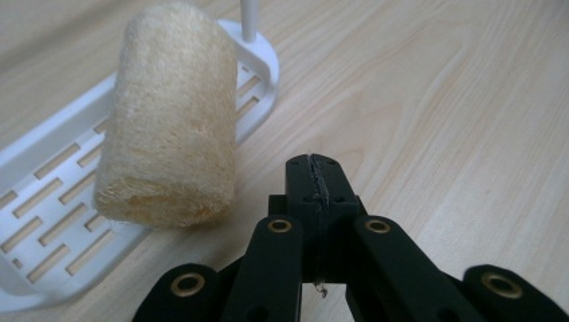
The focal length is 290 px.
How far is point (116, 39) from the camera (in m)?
0.169
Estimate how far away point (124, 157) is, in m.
0.088
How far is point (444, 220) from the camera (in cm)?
14.9
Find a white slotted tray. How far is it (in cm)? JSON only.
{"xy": [63, 244], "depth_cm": 12.3}
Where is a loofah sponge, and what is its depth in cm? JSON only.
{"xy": [164, 181], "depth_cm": 9.2}
